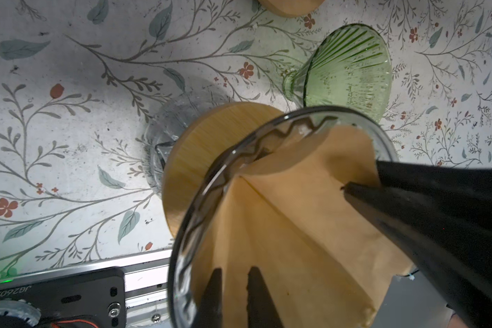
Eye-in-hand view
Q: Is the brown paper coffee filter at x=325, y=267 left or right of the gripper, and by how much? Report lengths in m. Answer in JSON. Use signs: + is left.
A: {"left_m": -0.050}
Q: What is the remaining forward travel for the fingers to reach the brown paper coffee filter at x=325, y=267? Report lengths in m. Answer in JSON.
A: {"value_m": 0.023}
